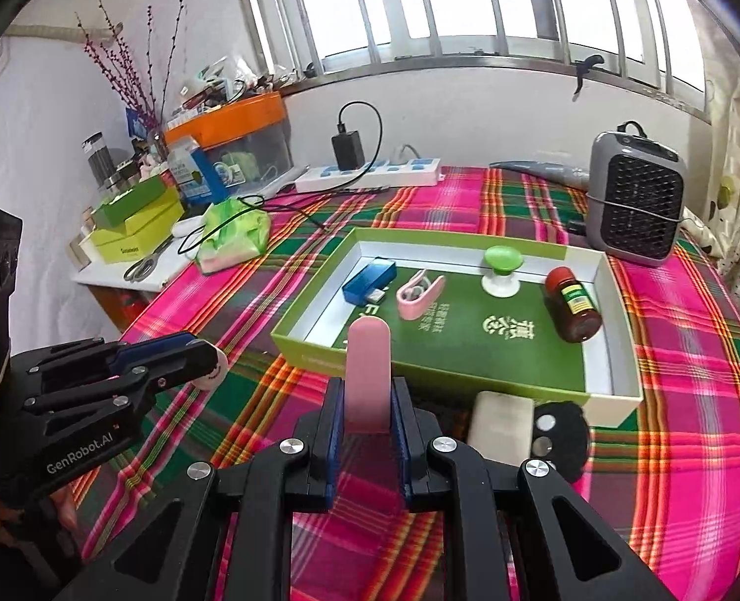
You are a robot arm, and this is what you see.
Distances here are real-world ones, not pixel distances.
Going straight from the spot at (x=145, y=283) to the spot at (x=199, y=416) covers 34.6cm.
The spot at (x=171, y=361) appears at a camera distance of 12.6cm.
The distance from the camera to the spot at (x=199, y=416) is 19.8cm.
